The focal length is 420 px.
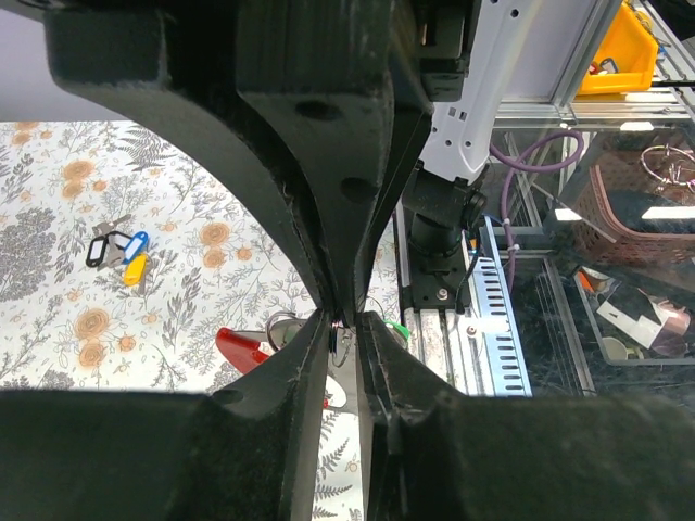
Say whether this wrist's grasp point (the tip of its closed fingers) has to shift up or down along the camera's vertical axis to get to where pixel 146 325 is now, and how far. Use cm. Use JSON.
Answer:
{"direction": "down", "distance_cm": 5.1}

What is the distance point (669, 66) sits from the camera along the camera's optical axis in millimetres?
796

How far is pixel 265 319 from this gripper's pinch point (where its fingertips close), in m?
0.37

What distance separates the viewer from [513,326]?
494 millimetres

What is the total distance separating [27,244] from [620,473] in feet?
2.31

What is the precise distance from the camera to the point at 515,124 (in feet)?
2.32

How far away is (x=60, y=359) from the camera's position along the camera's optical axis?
0.47 m

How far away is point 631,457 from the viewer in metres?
0.03

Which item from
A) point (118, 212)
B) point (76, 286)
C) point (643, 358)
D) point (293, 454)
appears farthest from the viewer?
point (118, 212)

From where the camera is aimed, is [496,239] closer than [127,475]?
No

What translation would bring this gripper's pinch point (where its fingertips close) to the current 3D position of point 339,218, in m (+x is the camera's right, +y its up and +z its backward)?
(0.001, 0.030, 0.046)

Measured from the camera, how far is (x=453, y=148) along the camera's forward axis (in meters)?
0.39

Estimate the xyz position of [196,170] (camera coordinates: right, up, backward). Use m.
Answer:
(-0.234, 0.145, -0.639)

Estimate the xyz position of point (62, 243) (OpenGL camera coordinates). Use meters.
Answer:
(-0.388, 0.030, -0.564)

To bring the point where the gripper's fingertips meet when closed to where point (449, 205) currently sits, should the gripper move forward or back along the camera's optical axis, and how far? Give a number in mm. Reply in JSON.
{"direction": "forward", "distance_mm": 282}

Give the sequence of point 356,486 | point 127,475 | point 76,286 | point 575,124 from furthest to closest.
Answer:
point 575,124, point 76,286, point 356,486, point 127,475

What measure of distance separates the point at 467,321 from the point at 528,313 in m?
0.08

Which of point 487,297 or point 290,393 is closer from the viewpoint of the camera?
point 290,393

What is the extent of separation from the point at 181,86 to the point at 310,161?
0.03m

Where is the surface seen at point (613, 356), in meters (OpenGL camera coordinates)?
(0.298, -0.103, -0.474)

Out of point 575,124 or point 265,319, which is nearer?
point 265,319

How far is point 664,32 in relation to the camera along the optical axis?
34.10 inches

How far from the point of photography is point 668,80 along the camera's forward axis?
77.1cm

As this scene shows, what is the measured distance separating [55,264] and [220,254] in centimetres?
21.6

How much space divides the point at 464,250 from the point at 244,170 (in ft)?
1.63

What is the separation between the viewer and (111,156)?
0.66 m
